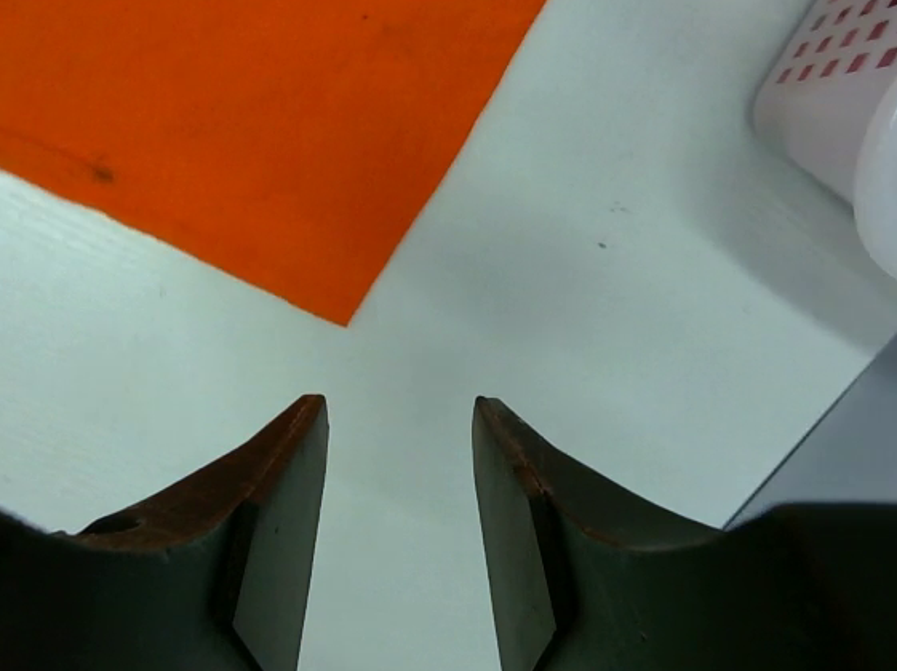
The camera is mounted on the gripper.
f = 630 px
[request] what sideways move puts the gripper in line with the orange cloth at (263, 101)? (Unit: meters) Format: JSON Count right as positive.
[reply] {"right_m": -0.049}
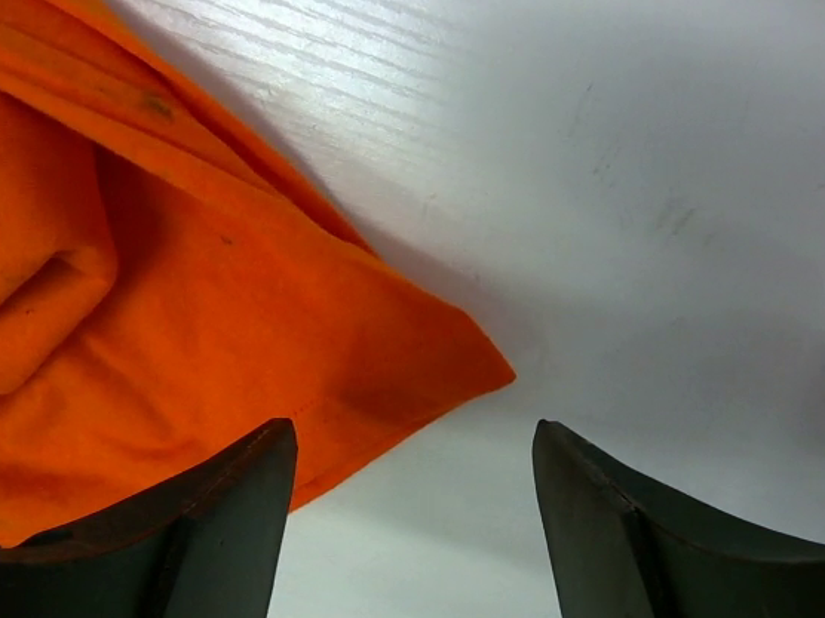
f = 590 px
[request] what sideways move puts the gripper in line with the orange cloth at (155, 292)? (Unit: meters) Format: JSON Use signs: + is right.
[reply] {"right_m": -0.072}
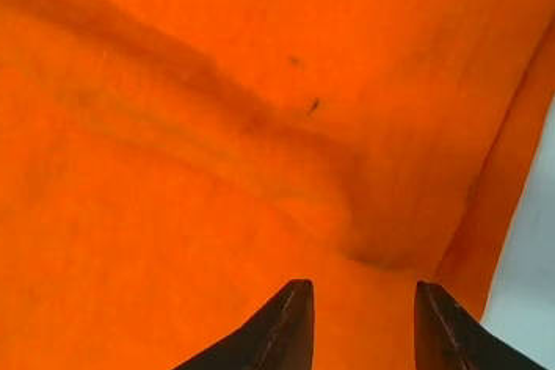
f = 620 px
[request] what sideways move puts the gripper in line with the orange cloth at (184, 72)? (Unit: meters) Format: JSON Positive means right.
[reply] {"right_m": -0.050}
